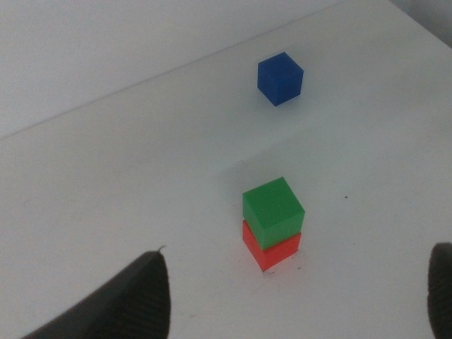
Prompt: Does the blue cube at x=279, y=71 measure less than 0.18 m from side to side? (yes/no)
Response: Yes.

